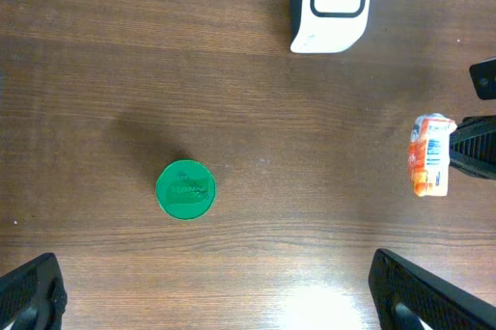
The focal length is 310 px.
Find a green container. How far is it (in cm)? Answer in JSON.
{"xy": [185, 187], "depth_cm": 34.0}
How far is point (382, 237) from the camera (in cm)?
46.1
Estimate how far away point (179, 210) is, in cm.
33.9
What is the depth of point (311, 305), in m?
0.442
